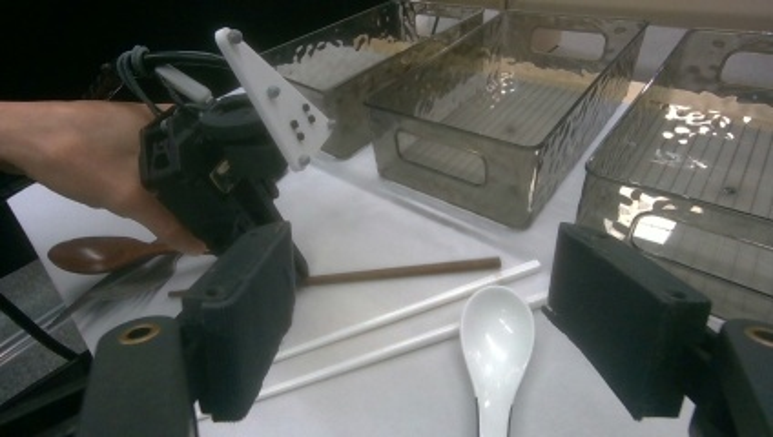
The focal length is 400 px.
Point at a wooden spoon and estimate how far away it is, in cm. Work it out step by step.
Position in the image: (92, 252)
Edges: (110, 237), (110, 272)
Size in the image = 272 - 237 = 35 px
Actual size ~ 2.8 cm
Distance from the camera = focal length * actual size / size in the image = 400 * 2.8 / 35 = 32.0 cm
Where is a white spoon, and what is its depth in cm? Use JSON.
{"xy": [494, 343], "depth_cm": 23.1}
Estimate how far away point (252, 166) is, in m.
0.219
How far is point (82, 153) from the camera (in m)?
0.228
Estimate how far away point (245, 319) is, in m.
0.066
